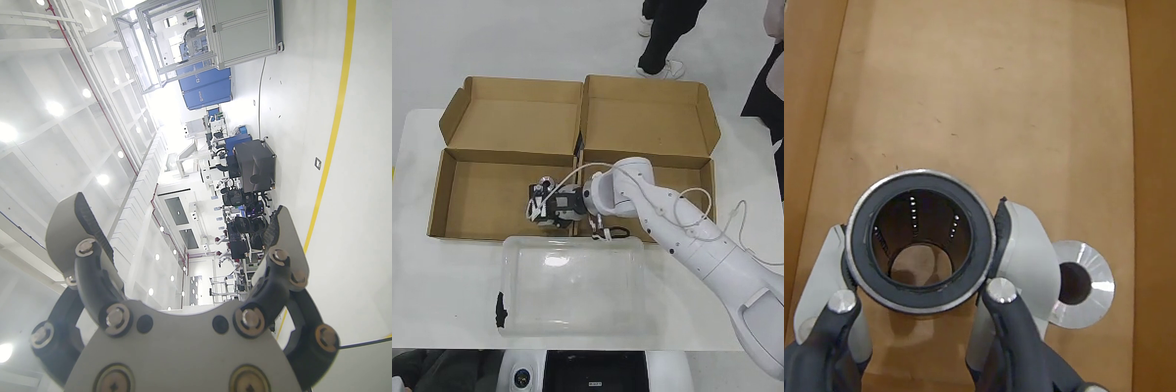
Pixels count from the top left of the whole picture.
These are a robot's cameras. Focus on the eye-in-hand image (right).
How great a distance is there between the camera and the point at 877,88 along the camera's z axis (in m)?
0.193

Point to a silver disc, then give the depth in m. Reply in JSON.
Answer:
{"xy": [1092, 283], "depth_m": 0.133}

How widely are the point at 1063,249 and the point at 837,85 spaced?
170 millimetres

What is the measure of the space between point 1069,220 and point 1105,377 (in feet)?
0.312

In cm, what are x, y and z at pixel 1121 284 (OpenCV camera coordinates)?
(8.6, 5.5, 18.9)

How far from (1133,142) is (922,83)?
0.146 metres

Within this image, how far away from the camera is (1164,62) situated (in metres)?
0.202

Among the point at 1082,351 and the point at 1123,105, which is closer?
the point at 1082,351

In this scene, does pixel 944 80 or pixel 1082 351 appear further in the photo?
pixel 944 80

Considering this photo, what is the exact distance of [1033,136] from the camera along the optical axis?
0.204 metres

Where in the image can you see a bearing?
[919,221]

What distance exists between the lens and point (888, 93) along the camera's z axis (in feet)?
0.636

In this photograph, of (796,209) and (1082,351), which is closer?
(796,209)

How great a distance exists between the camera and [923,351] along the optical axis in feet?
0.516

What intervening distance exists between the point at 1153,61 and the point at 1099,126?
5.1 centimetres

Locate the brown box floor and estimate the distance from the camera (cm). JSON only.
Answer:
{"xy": [980, 64], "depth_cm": 21.0}

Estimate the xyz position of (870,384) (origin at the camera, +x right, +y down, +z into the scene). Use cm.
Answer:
(-5.7, 9.9, 13.9)

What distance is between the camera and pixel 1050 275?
0.099 m

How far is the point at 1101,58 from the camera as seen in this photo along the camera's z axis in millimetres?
228

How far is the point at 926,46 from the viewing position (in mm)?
207
